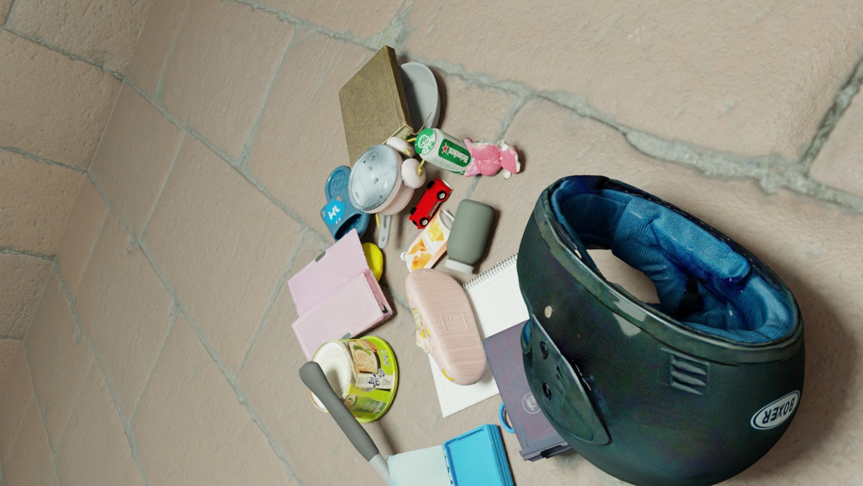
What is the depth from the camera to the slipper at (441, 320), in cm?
92.4
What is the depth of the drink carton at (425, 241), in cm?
103.3
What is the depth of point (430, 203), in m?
1.042
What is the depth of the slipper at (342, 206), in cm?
118.9
